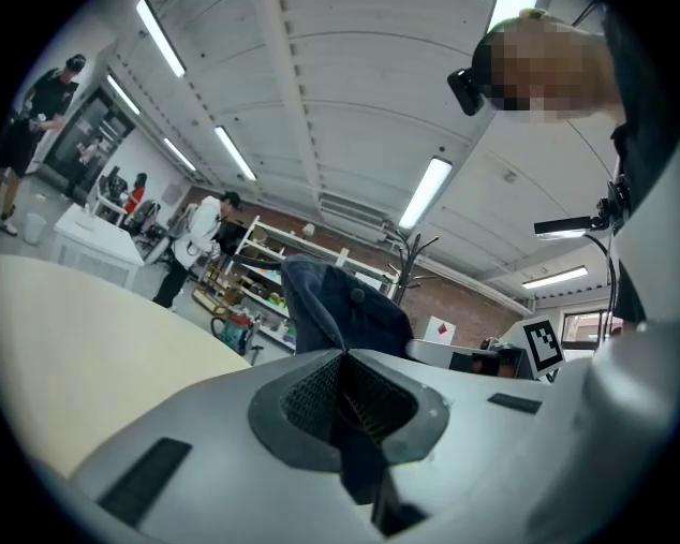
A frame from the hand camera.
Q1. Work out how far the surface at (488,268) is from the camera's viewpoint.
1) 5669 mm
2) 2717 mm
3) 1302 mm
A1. 2

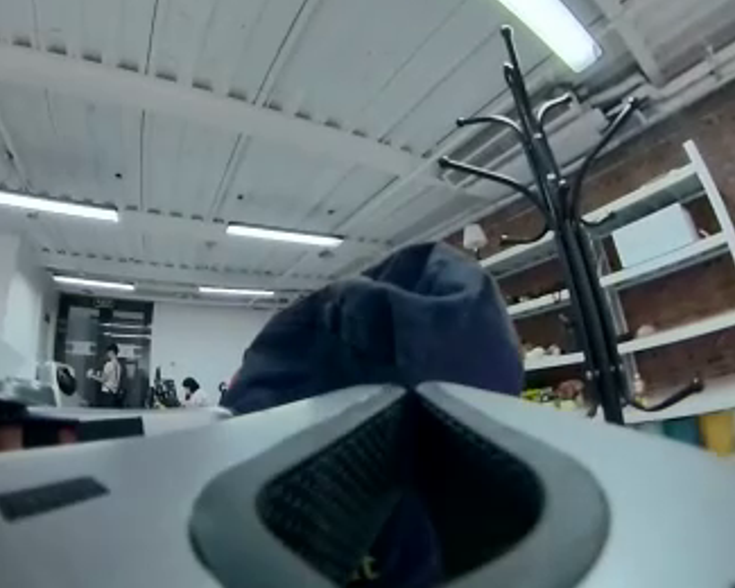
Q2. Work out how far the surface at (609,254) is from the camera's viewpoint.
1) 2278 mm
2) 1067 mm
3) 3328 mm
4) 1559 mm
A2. 1

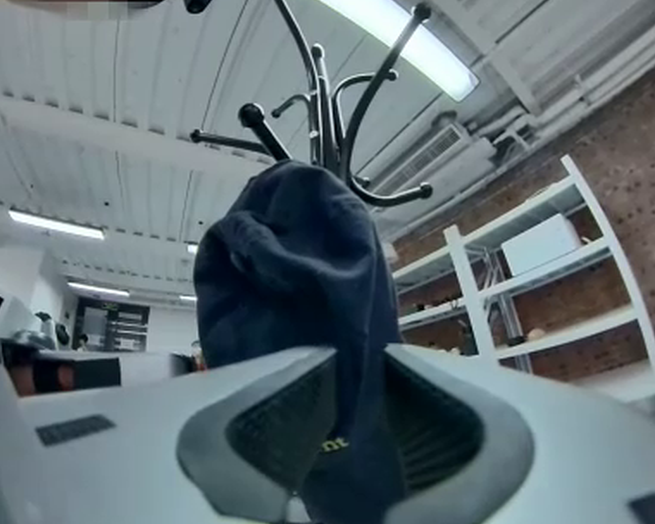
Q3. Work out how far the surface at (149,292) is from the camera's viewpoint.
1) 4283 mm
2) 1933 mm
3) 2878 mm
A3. 1

